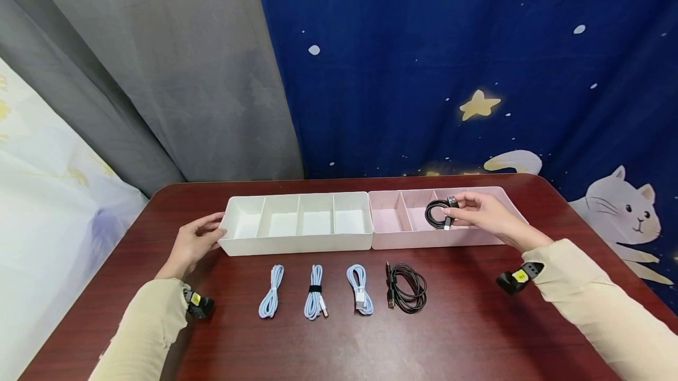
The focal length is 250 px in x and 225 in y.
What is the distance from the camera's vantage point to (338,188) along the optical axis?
0.63 metres

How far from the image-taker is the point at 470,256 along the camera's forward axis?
1.600 feet

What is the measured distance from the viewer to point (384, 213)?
567mm

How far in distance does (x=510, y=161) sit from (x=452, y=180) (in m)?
0.14

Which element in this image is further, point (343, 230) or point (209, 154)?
point (209, 154)

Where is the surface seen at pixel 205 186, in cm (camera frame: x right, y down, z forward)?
(-36.8, -0.9, 65.6)

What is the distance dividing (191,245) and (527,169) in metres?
0.77

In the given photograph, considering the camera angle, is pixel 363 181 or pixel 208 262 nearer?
pixel 208 262

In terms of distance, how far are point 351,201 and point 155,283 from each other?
37.5 cm

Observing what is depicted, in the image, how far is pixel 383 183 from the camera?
65.5cm

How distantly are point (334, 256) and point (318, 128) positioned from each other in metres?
0.29

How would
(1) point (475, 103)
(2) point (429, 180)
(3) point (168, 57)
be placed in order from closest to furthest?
1. (3) point (168, 57)
2. (1) point (475, 103)
3. (2) point (429, 180)

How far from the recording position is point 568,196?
0.59 metres

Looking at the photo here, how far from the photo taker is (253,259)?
482mm

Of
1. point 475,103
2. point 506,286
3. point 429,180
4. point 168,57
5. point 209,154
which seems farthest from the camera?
point 429,180

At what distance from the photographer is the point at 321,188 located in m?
0.63

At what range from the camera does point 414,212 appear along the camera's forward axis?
0.56 m

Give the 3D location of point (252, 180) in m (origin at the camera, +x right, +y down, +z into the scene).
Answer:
(-0.247, -0.027, 0.666)

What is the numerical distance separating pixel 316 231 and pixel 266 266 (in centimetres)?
12.2

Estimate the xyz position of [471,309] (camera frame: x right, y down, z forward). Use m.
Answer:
(0.209, 0.221, 0.414)

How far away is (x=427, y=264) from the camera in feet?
1.55

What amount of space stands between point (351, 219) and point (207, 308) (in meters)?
0.31

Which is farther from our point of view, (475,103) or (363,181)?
(363,181)
